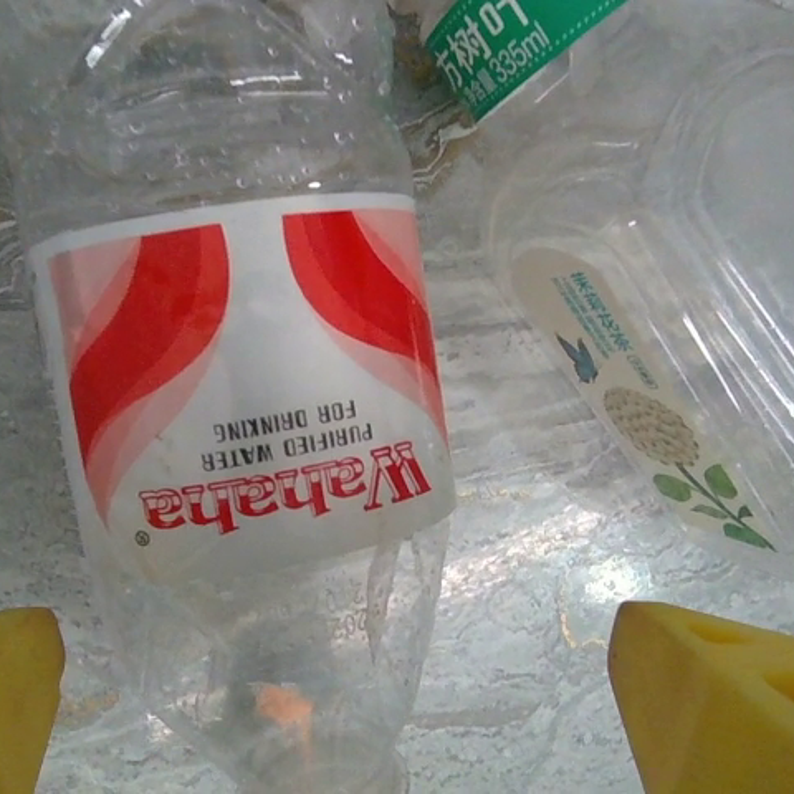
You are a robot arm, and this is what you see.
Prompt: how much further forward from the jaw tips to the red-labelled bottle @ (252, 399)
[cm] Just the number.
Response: 0.7

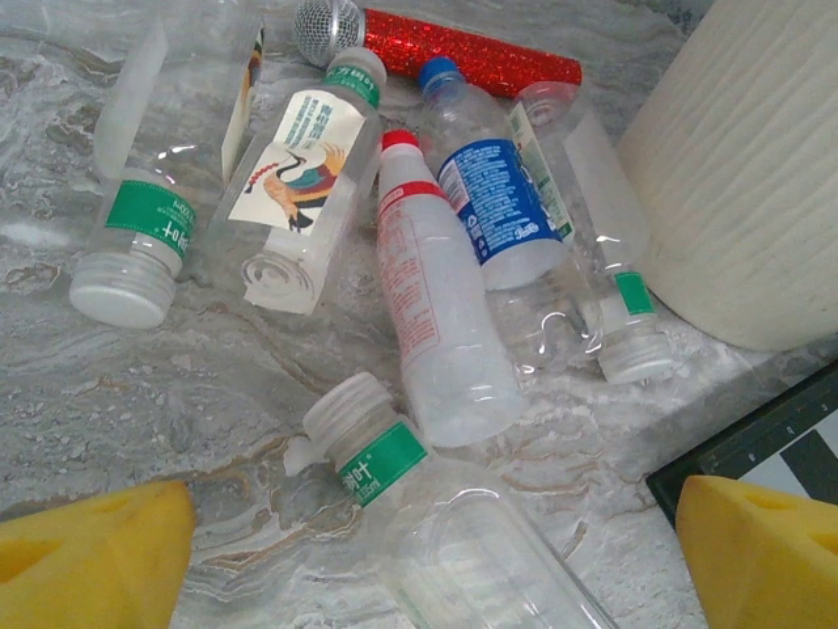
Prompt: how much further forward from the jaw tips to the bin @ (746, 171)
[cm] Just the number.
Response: 20.7

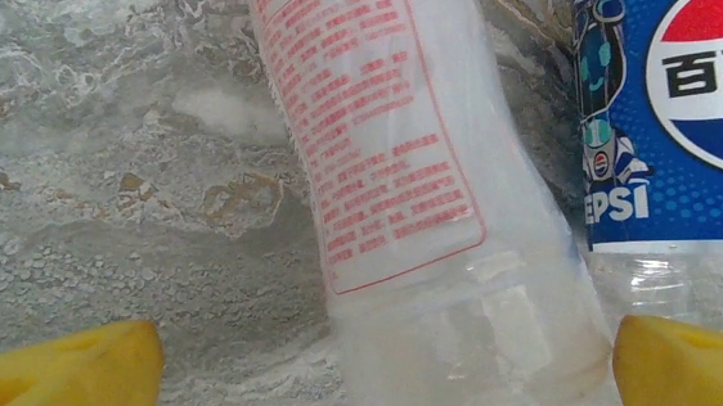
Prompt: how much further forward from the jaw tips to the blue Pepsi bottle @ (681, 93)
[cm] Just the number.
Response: 4.1

